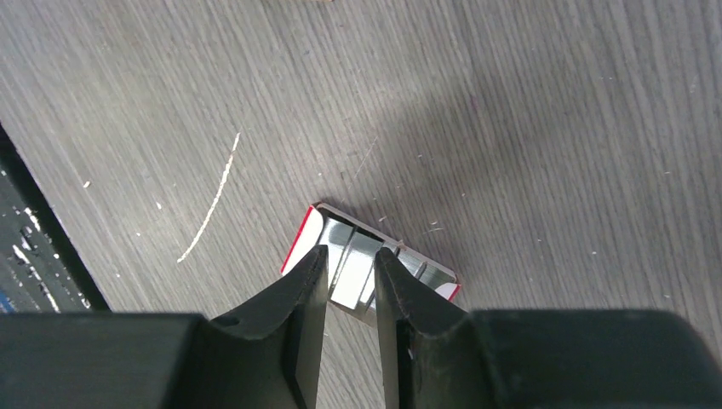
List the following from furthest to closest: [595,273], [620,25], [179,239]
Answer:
[179,239], [595,273], [620,25]

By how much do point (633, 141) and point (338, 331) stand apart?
14.8cm

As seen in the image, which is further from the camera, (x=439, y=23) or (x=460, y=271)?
(x=460, y=271)

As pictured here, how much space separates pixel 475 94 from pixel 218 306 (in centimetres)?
16.3

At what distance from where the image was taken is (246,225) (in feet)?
0.579

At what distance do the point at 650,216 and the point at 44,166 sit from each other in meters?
0.283

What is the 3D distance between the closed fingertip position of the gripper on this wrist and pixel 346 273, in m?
0.017

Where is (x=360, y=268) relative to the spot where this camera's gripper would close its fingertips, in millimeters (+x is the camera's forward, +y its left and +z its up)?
(12, -5, -8)

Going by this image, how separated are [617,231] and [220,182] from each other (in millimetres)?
169

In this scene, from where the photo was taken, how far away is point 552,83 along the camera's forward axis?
131 millimetres

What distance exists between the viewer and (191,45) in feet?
0.509

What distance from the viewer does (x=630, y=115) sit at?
128 millimetres

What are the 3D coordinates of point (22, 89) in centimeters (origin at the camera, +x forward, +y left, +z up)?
(18.1, 16.6, 5.9)

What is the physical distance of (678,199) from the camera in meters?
0.133

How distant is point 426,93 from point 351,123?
32mm

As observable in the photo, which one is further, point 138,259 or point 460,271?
point 138,259

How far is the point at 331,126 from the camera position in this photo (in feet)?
0.501

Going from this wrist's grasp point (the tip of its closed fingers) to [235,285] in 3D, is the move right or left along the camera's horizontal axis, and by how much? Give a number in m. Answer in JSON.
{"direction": "left", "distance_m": 0.059}

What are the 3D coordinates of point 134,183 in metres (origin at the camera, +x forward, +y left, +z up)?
(0.184, 0.112, 0.013)

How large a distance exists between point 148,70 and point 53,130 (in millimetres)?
69

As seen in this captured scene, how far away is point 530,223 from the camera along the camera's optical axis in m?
0.147

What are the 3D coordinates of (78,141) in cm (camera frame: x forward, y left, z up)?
(18.4, 14.0, 3.4)

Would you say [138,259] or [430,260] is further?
[138,259]

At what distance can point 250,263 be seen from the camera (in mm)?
183

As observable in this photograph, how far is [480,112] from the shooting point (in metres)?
0.139

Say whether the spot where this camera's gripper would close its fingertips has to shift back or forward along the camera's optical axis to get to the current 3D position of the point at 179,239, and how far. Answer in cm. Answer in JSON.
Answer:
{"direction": "forward", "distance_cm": 3.9}

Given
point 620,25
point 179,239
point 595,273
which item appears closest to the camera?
point 620,25
